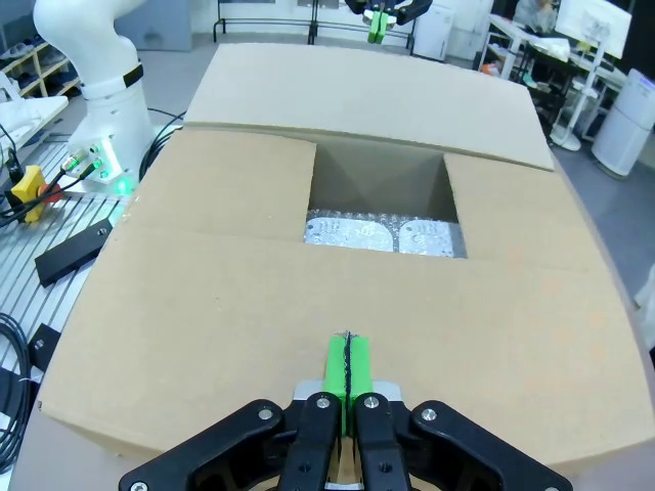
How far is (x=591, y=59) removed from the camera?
86.12 inches

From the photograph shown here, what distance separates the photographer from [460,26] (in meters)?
3.253

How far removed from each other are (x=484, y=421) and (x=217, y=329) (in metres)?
0.131

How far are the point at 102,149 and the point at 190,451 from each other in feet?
2.114

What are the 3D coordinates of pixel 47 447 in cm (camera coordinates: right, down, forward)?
(-21.5, 14.8, 19.5)

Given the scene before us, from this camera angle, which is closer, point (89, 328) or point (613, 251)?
point (89, 328)

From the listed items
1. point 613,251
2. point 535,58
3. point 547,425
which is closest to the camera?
point 547,425

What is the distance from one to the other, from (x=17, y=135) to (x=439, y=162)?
2.920 feet

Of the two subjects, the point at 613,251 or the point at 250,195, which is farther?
the point at 613,251

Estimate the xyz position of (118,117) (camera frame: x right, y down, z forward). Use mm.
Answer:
(-362, -235, 538)

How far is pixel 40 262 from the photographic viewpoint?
18.08 inches

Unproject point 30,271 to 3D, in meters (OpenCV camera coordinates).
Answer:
(-0.488, 0.029, 0.466)

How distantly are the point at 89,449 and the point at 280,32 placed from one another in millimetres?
4128

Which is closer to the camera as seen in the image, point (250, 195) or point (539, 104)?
point (250, 195)

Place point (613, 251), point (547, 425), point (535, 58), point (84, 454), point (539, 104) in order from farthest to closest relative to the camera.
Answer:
1. point (539, 104)
2. point (535, 58)
3. point (613, 251)
4. point (84, 454)
5. point (547, 425)

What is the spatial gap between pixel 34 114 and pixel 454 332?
3.353 ft

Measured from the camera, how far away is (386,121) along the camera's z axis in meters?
0.298

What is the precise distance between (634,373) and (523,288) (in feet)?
0.314

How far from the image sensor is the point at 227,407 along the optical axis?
144 millimetres

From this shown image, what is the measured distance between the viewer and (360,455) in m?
0.082

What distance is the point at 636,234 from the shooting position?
6.198ft

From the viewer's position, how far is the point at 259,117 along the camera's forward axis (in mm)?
292

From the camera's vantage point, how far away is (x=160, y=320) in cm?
16.7
